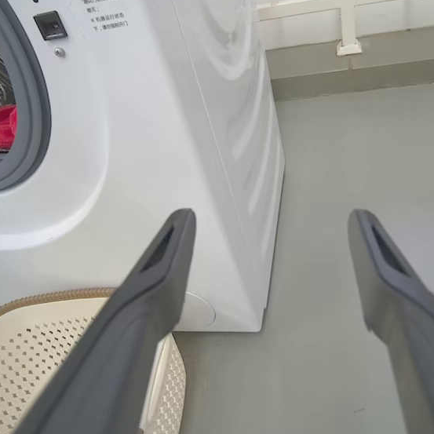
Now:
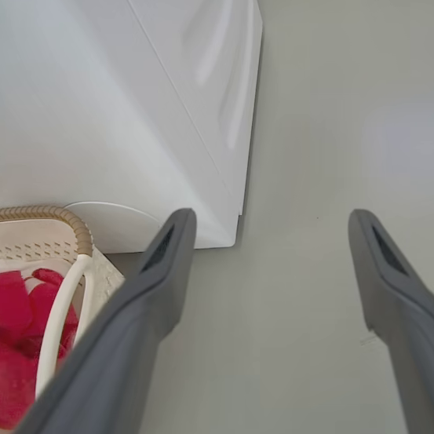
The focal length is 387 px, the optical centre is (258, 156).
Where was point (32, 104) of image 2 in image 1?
[157, 218]
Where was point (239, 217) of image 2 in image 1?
[264, 309]
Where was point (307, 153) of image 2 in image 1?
[320, 265]
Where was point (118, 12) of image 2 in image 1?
[216, 168]
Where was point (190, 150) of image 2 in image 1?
[241, 254]
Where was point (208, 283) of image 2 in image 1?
[239, 365]
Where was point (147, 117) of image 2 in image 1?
[223, 230]
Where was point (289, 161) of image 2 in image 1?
[305, 270]
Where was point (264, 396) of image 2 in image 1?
out of view
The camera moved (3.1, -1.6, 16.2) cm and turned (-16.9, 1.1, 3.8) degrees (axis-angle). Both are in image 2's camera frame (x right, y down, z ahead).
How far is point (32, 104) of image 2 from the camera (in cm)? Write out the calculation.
Same point in image 1: (157, 218)
Lens distortion: small
With the camera's turn undone = (157, 218) rotated by (16.9, -1.1, -3.8) degrees = (150, 110)
Parallax in x = 150 - 32 = 118 px
Pixels from centre = 150 - 258 = -108 px
Depth = (focal length * move right - pixels from centre * move ahead) / parallax = (387 * 3.1 - (-108) * 16.2) / 118 = (1199.7 - (-1749.6)) / 118 = 2949.3 / 118 = 25.0 cm
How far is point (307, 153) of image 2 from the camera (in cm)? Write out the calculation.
Same point in image 1: (320, 265)
Lens distortion: small
With the camera's turn undone = (320, 265) rotated by (16.9, -1.1, -3.8) degrees = (313, 144)
Parallax in y = 144 - 153 = -9 px, too small to triangulate
Depth ~ 48.7 cm
